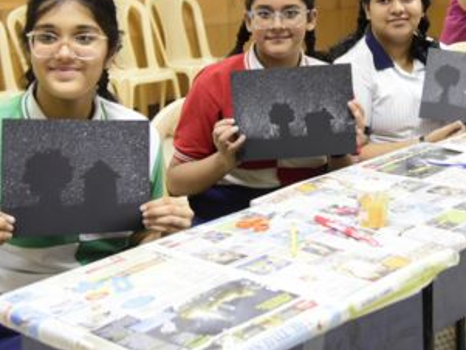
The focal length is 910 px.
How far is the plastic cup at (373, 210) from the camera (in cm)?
180.6
